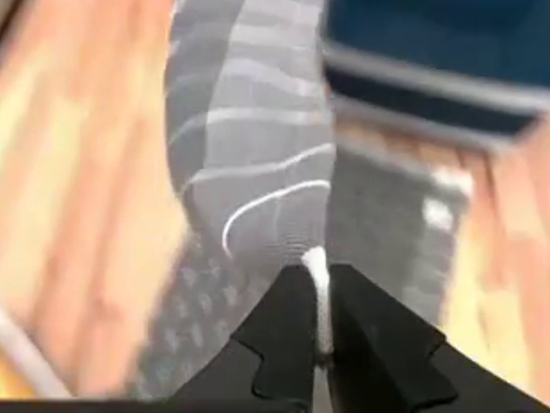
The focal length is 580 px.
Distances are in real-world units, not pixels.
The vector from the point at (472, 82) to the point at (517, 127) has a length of 3.1 inches.
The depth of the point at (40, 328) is 21.0 inches.
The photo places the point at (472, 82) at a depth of 24.0 inches.
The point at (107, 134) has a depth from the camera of 26.3 inches.
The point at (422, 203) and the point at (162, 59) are 14.7 inches apart.
